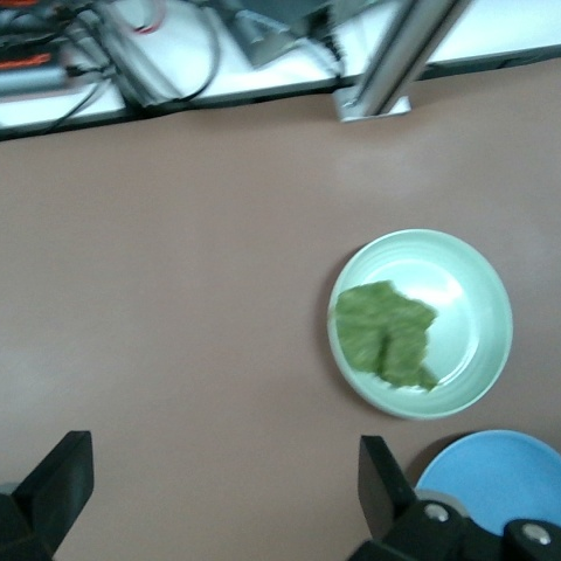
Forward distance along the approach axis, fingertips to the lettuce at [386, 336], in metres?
0.311

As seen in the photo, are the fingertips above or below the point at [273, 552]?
Above

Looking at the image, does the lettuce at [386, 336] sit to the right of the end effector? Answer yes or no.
Yes

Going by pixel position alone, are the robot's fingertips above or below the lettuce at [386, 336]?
Below

